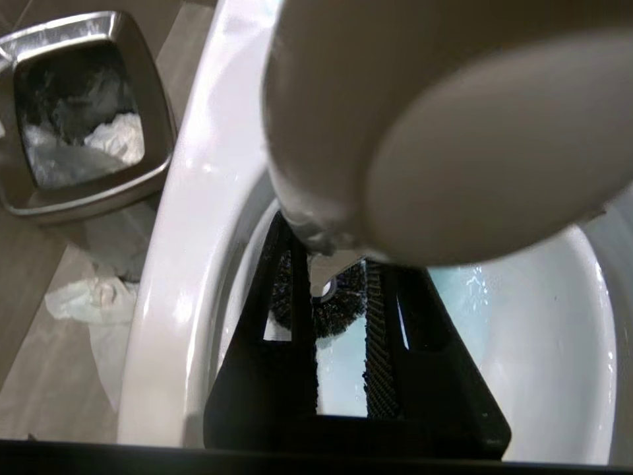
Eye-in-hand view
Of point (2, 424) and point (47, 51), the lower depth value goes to point (47, 51).
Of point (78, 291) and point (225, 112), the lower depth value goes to point (225, 112).
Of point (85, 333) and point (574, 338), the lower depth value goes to point (574, 338).
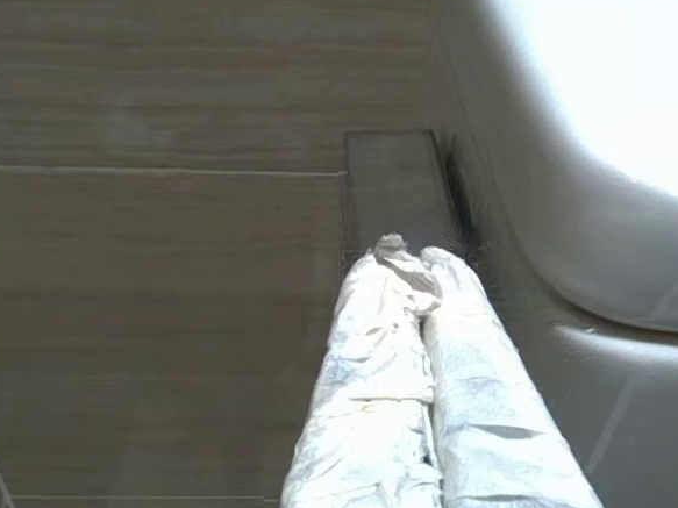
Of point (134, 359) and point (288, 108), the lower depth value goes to point (288, 108).
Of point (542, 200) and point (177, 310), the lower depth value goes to point (542, 200).
